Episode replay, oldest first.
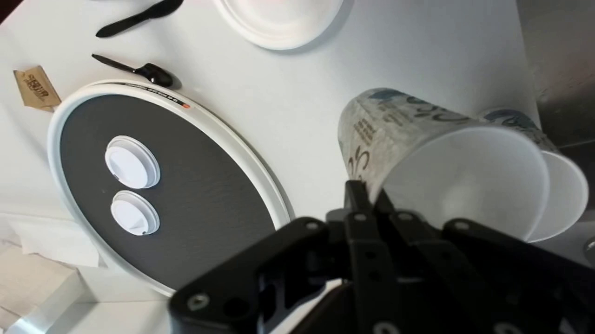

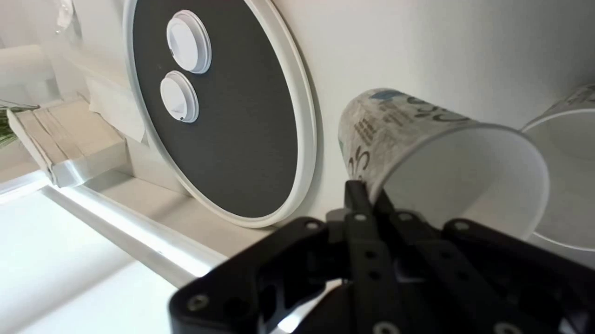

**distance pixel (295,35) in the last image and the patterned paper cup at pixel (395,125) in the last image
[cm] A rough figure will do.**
Looks like 29 cm.

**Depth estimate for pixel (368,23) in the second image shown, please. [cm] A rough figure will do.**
That's 36 cm.

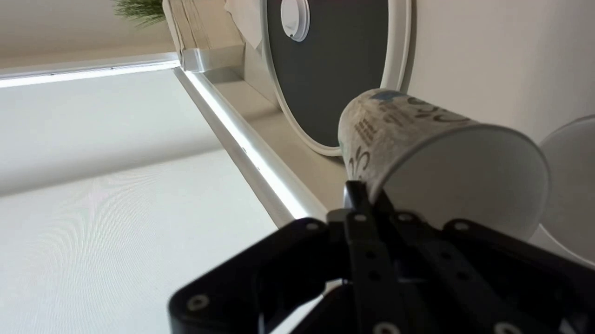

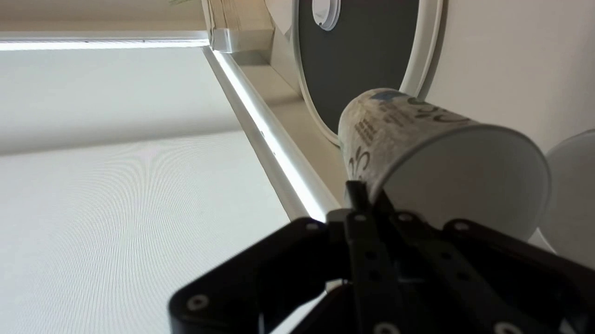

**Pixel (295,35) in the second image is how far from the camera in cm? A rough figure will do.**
42 cm.

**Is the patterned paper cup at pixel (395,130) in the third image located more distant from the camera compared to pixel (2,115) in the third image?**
No

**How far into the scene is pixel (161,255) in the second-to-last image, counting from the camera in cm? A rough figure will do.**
61 cm from the camera.

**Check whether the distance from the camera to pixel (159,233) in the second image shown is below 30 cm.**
No

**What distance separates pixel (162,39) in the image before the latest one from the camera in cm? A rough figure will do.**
The depth is 165 cm.

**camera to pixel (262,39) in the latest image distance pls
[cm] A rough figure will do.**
It's 109 cm away.

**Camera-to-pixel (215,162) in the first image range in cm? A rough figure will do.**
Close to 48 cm.

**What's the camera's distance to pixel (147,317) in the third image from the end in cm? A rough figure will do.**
62 cm, roughly.

